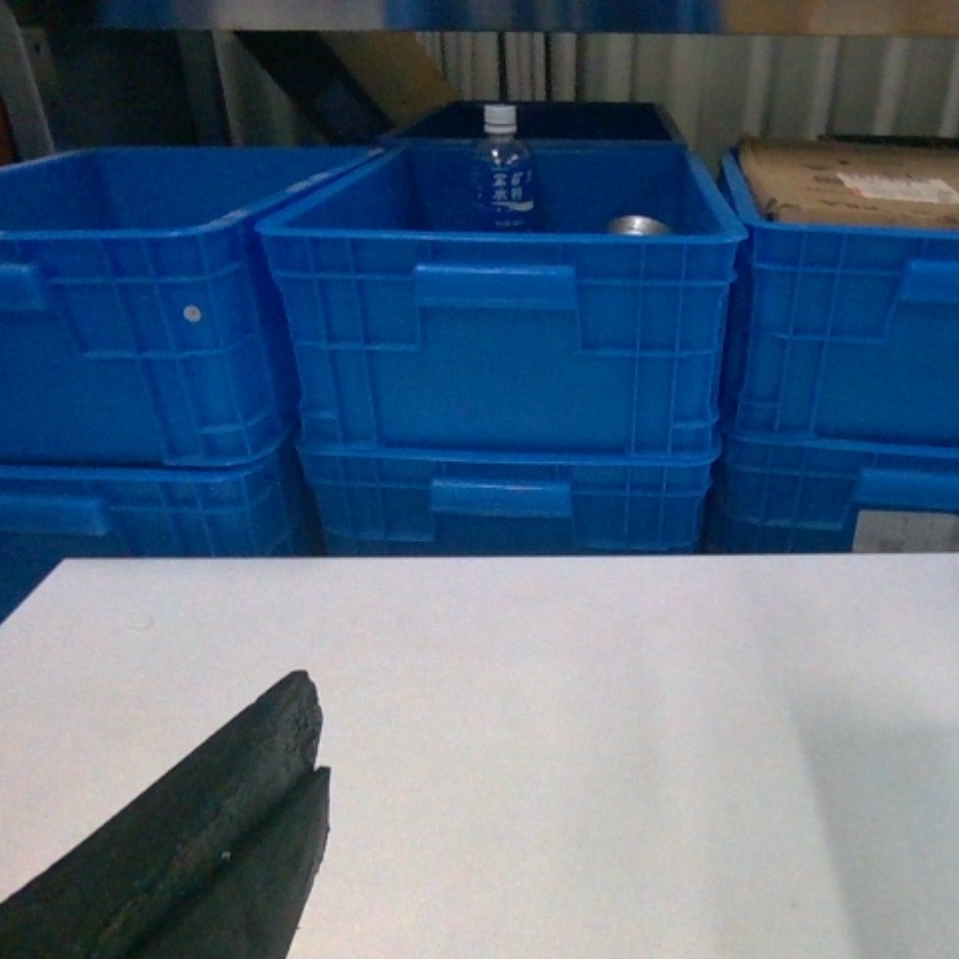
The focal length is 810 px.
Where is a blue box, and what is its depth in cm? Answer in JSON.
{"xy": [564, 338], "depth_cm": 54.4}
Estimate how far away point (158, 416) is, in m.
0.541
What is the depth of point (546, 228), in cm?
89.7
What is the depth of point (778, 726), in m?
0.436
